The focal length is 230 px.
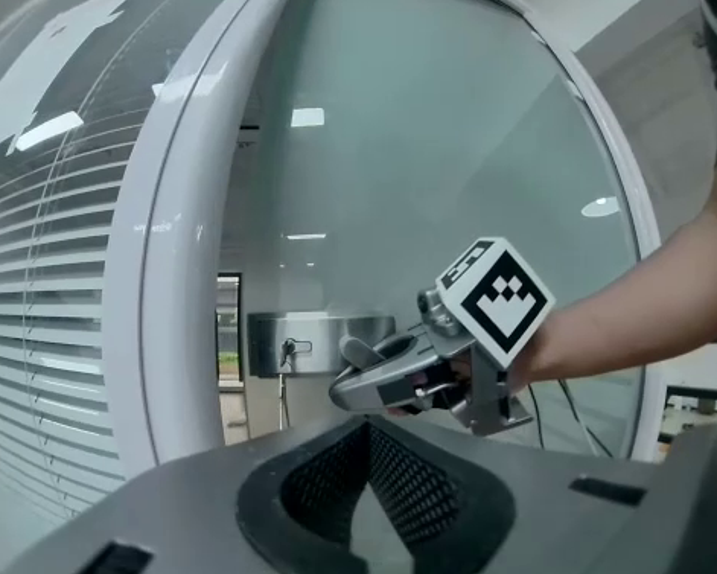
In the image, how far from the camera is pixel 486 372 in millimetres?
146

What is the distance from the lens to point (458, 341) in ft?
0.512

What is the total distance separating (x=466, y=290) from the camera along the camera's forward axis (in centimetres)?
14.7

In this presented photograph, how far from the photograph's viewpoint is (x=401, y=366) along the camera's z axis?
0.175 meters

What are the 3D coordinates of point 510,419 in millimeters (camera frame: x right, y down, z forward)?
(137, 118, 165)

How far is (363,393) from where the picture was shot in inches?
7.13

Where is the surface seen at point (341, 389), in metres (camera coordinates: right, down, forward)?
(-0.015, 0.089, 0.189)

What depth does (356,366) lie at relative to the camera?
0.205 meters

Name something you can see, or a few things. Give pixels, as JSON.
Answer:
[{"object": "handle plate", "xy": [315, 335]}]

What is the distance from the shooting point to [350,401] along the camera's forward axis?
185 mm

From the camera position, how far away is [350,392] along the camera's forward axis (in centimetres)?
18.5
